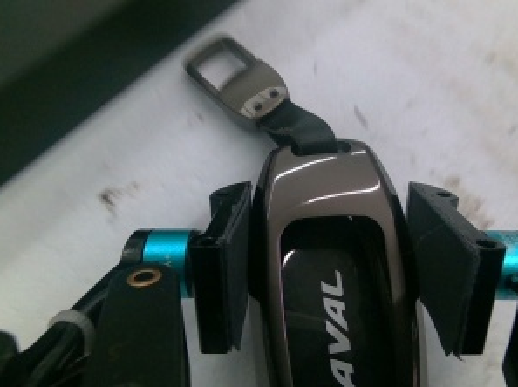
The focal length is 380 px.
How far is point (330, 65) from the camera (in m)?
0.142
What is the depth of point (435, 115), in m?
0.136
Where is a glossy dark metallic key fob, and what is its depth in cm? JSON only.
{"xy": [335, 326], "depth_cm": 8.8}
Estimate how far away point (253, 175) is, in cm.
12.7
